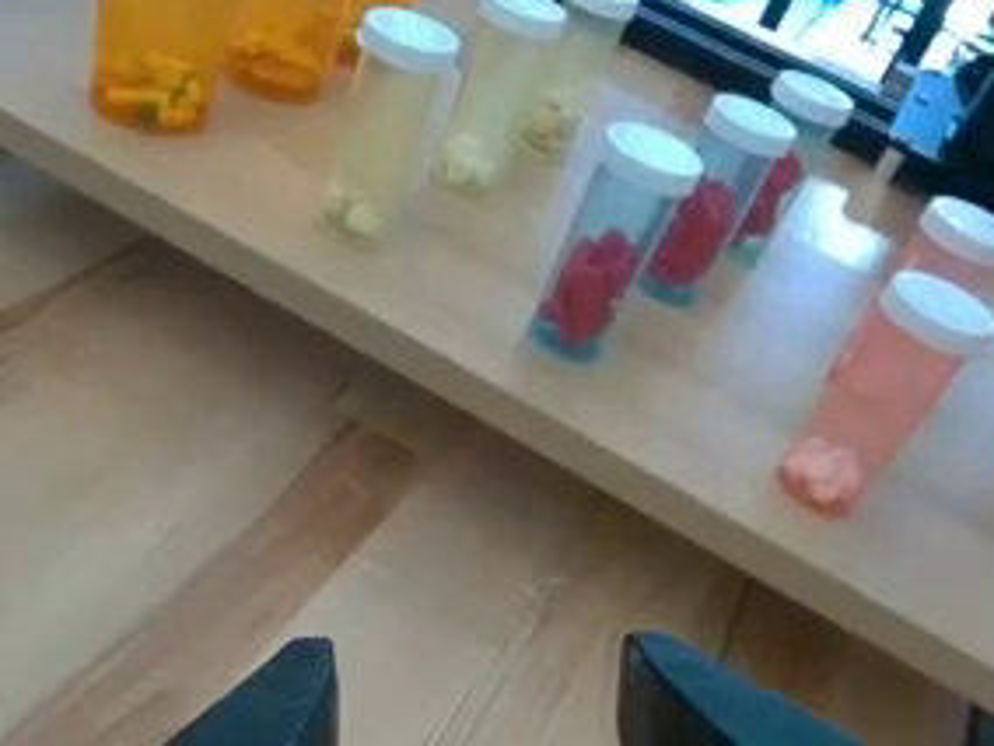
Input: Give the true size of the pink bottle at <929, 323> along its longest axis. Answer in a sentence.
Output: The real-world length of the pink bottle at <929, 323> comes to approximately 0.064 m.
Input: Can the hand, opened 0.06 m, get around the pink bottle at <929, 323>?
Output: Yep
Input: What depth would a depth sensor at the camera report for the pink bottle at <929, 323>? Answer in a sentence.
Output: From where the picture was taken, the pink bottle at <929, 323> is about 0.263 m away.
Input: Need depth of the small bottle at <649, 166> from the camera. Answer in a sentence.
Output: The small bottle at <649, 166> sits 0.277 m from the camera.
